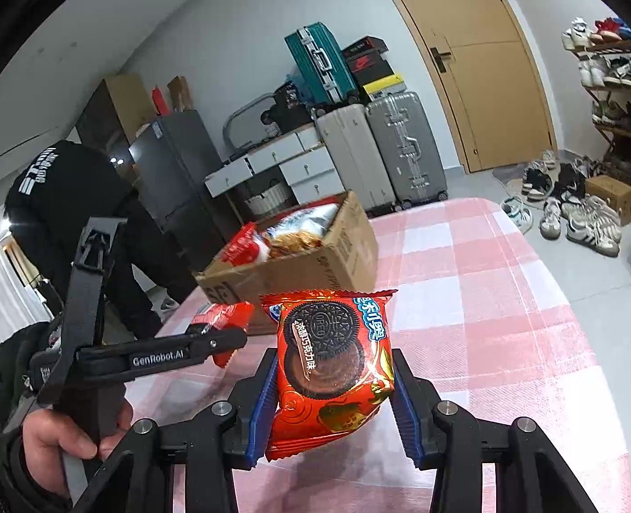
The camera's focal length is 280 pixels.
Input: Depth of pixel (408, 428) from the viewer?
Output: 3 inches.
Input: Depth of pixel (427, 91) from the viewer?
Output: 79 inches.
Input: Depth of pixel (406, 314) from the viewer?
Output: 12 inches.
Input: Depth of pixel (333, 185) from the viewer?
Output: 83 inches.
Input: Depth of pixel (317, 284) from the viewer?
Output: 11 inches.
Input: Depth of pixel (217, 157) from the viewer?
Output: 106 inches.
